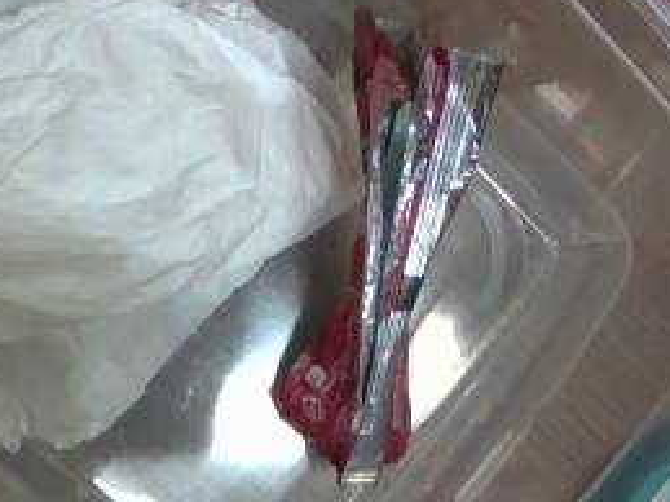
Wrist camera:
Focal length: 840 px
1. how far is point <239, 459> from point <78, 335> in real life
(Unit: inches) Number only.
2.8
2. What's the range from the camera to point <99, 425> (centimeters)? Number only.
23.6
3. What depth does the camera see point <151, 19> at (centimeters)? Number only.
22.6
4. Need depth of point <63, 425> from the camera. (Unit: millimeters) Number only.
231
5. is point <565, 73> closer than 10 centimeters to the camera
No
